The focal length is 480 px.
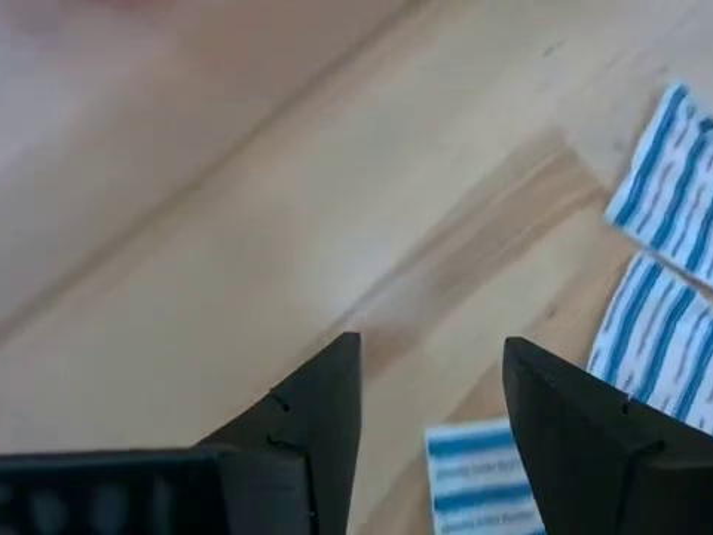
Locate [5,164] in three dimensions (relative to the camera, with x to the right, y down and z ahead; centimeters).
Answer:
(-8.9, -2.6, 12.9)

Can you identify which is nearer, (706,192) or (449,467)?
(449,467)

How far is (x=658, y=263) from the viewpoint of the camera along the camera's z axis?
156mm

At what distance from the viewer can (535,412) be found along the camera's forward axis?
8.5 centimetres

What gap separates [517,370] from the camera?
94 millimetres

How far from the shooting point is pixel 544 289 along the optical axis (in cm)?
15.0

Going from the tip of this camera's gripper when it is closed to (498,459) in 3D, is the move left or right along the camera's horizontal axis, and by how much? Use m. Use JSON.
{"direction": "right", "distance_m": 0.024}

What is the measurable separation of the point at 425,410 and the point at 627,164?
10.8cm

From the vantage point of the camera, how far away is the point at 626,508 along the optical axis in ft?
0.190

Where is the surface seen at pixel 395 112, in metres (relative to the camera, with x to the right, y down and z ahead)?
(0.012, -0.047, 0.146)

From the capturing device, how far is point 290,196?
0.140 m

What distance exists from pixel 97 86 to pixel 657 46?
0.597ft

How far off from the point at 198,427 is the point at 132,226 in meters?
0.056

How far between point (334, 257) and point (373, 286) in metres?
0.014

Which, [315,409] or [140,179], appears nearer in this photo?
[315,409]

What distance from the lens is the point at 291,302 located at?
13.8 cm

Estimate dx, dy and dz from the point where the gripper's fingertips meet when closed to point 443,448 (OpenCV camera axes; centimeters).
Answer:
(0.7, 3.4, 3.3)

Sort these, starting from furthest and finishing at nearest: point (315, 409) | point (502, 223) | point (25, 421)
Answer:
point (502, 223) > point (25, 421) > point (315, 409)

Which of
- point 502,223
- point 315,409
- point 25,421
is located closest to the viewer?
point 315,409

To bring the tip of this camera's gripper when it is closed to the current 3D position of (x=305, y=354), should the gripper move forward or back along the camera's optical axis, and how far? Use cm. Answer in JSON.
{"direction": "forward", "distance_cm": 2.9}

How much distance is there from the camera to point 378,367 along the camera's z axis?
5.52 inches

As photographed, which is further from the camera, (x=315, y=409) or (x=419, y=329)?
(x=419, y=329)

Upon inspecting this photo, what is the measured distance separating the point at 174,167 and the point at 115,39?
38 millimetres

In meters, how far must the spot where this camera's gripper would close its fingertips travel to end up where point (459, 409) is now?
0.043

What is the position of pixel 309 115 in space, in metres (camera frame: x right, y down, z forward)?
(-0.013, -0.044, 0.142)

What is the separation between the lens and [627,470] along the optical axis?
5.7 cm

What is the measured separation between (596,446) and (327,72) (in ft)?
0.402
